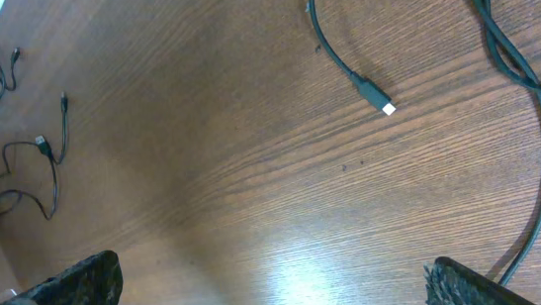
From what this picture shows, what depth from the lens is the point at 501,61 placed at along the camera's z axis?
18.9cm

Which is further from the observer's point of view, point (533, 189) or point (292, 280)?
point (292, 280)

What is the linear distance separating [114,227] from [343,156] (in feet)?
1.239

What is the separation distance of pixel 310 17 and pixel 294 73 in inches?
1.78

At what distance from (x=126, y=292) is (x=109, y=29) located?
0.387 metres

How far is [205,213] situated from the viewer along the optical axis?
36.5cm

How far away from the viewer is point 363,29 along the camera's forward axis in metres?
0.230

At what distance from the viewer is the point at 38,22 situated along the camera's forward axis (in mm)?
464

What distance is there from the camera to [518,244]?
0.682 ft

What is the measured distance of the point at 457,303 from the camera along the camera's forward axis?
0.259ft

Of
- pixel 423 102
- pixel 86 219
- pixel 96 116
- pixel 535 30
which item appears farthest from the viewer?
pixel 86 219

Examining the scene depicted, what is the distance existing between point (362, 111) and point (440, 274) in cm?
17.1

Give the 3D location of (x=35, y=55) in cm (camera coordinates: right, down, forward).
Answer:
(-35.4, -14.5, 48.8)

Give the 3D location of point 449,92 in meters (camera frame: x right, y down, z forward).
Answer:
(0.119, -0.040, 0.210)

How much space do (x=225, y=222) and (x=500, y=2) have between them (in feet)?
0.977

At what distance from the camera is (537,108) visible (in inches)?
7.36

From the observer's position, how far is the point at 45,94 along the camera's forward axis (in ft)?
1.634

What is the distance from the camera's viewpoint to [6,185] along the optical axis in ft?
2.199

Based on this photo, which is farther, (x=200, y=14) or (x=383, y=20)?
(x=200, y=14)

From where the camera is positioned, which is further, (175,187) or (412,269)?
(175,187)

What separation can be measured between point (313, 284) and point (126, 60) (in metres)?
0.323

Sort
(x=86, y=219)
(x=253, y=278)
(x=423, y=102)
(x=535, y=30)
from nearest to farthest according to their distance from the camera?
1. (x=535, y=30)
2. (x=423, y=102)
3. (x=253, y=278)
4. (x=86, y=219)

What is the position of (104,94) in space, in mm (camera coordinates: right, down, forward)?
(-214, -75, 417)
